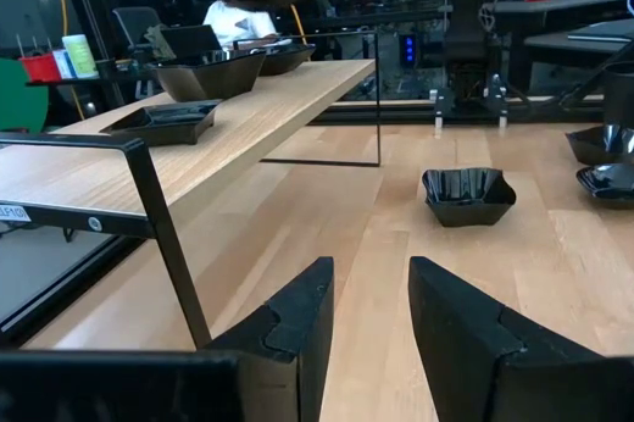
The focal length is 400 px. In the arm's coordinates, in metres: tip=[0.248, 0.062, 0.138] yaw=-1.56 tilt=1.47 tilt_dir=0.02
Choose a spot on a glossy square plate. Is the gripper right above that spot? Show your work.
Glossy square plate: at (624, 185)
Spot straight below the gripper: below the image
Offset right in the image ≈ 0.275 m
Offset up in the image ≈ 0.282 m
Image right, in the arm's axes = (cos(yaw), sin(yaw)) = (cos(-1.56), sin(-1.56)) = (0.011, -1.000)
Image up, in the arm's axes = (-sin(yaw), cos(yaw)) = (1.000, 0.011)
Move = offset right * image right + offset up * image up = 0.275 * (0.011, -1.000) + 0.282 * (1.000, 0.011) = (0.285, -0.272) m
New position = tip + move = (0.248, 0.062) + (0.285, -0.272) = (0.533, -0.210) m
Length of the move = sqrt(0.285^2 + (-0.272)^2) = 0.394 m
Lined up (within 0.02 m)? 0.394 >= 0.02, so no
